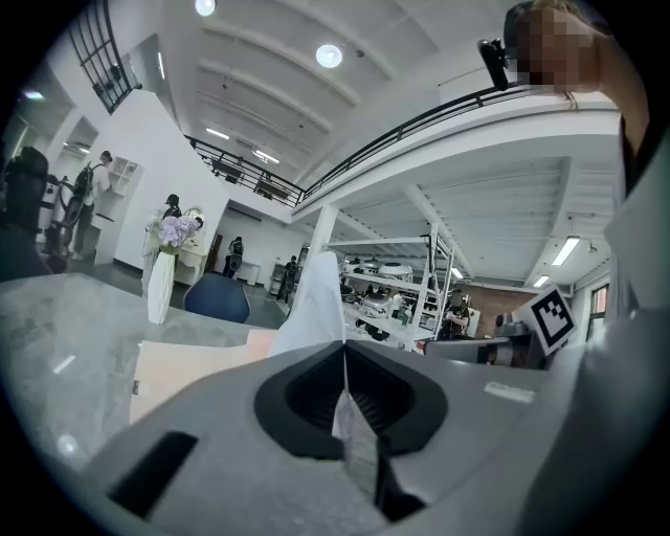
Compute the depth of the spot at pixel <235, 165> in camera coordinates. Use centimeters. Roughly 407.5 cm from the viewpoint.
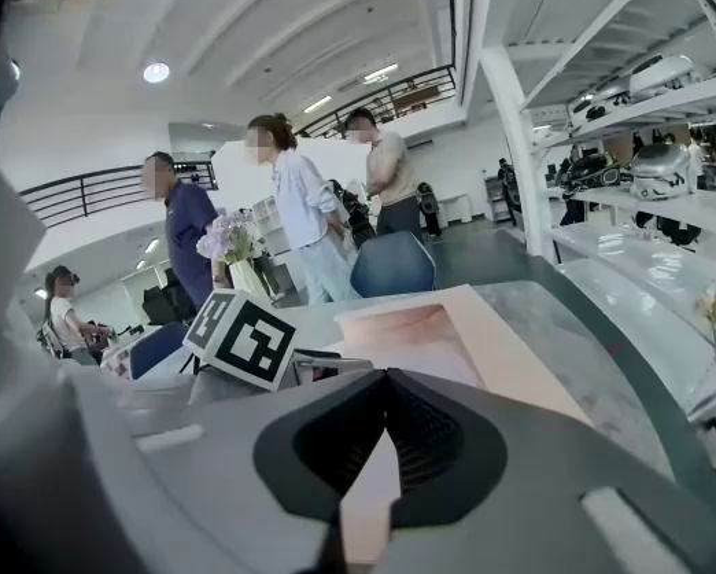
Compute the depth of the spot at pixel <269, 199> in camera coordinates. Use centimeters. Roughly 380.8 cm from the viewpoint.
